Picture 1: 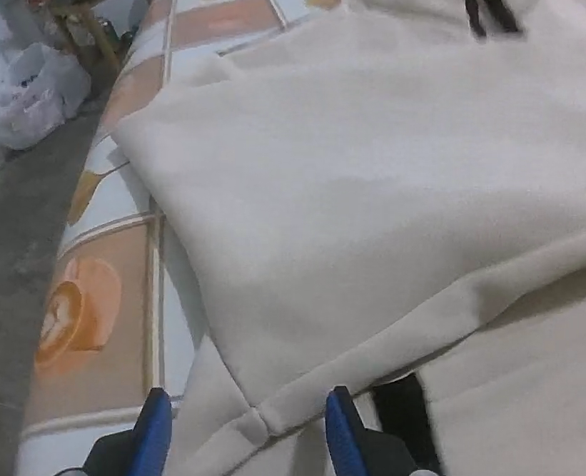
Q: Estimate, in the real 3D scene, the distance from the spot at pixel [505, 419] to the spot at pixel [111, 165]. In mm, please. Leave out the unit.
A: 240
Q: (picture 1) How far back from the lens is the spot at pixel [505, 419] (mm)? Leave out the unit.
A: 119
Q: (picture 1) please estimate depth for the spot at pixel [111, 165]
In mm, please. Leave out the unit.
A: 247
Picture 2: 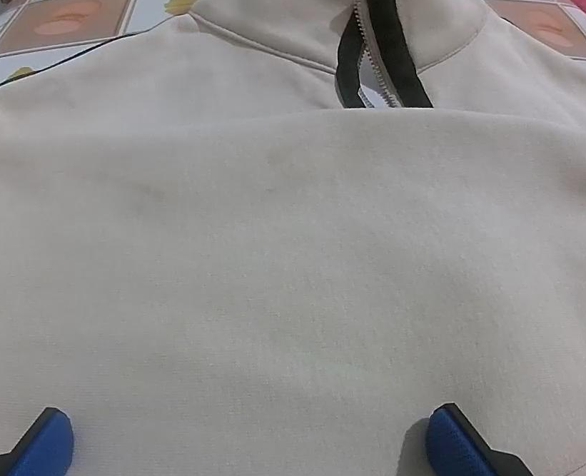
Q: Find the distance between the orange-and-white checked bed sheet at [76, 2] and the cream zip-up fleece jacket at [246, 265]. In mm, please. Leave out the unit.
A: 300
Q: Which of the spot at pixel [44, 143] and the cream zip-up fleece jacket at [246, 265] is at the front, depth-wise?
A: cream zip-up fleece jacket at [246, 265]
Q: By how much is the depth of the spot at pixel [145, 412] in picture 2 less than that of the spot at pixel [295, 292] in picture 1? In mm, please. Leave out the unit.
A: 48
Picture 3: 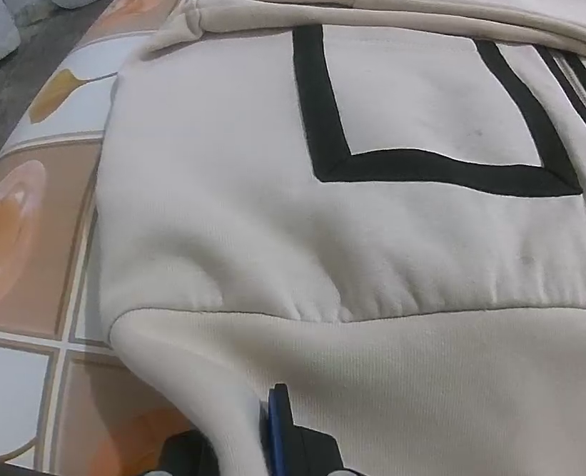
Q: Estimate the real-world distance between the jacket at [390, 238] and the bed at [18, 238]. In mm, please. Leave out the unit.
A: 146
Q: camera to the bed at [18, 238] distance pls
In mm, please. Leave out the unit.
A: 158
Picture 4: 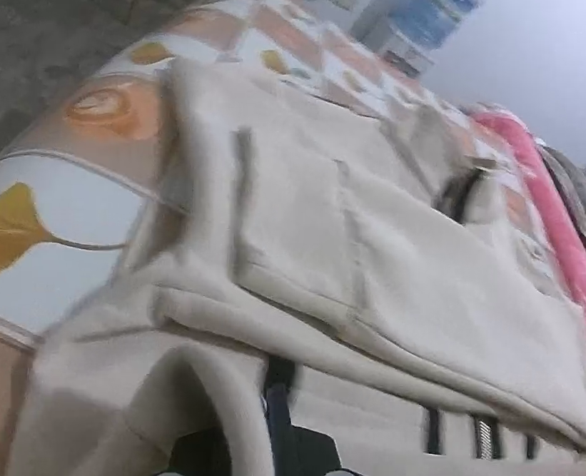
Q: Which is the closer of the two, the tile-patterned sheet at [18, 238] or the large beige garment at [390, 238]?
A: tile-patterned sheet
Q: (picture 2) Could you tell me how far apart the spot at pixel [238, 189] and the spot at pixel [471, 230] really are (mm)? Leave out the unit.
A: 82
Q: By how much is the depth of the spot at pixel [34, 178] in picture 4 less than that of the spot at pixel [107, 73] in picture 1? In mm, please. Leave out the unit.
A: 1307
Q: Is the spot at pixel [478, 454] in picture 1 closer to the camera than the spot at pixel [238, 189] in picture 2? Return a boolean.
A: true
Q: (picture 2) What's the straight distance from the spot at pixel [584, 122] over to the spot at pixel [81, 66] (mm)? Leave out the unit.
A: 292
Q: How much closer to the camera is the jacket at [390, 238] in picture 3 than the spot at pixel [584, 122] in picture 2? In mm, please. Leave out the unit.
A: 89
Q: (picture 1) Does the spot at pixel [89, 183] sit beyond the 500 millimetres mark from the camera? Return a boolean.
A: false
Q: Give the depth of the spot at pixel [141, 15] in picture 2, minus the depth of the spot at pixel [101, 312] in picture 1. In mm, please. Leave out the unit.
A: 92
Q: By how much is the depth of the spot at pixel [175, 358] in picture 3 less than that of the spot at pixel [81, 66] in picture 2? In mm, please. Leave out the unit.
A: 79
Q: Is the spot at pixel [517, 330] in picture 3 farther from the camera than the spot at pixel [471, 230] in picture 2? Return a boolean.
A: false
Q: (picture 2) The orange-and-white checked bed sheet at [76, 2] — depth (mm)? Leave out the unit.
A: 285
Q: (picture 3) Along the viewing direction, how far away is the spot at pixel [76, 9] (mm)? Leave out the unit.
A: 1329
